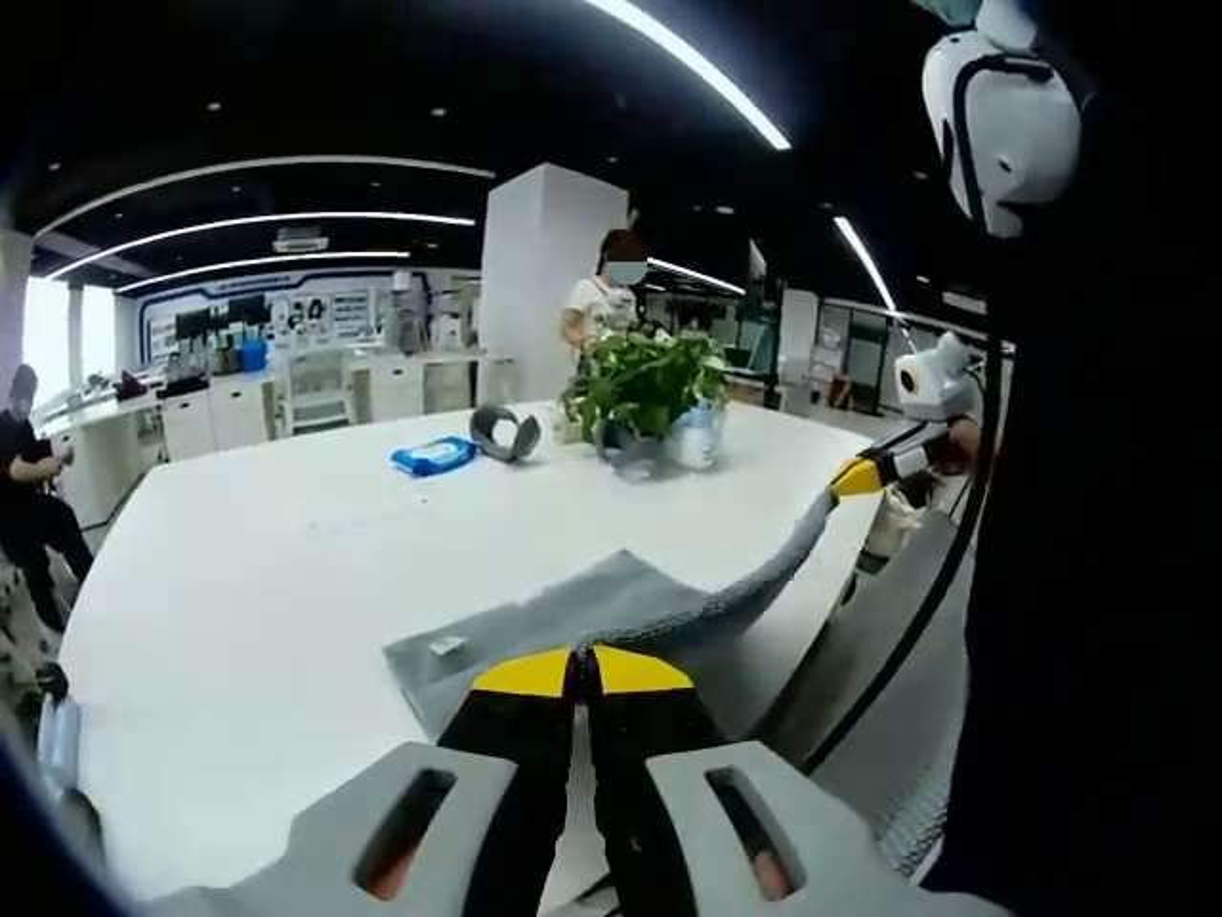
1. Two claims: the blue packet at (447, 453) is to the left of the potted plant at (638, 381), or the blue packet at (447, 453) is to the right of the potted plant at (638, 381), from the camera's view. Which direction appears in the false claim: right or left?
right
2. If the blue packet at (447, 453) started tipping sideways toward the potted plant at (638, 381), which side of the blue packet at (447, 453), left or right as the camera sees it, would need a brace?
right
